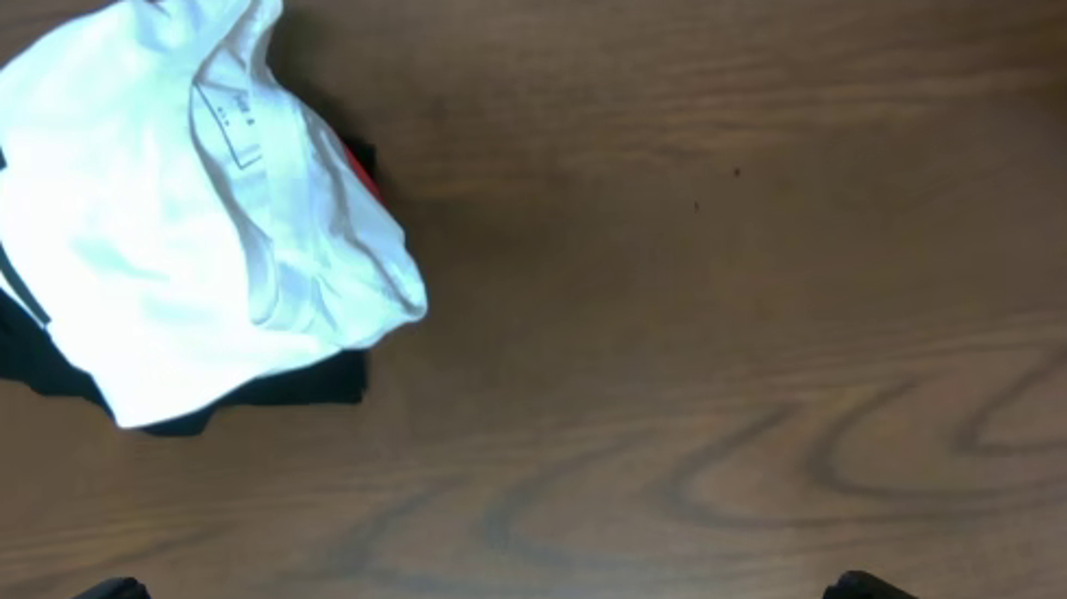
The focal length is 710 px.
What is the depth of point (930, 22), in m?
0.503
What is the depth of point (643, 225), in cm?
47.8
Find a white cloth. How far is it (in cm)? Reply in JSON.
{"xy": [201, 242], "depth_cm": 34.3}
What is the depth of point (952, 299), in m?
0.462
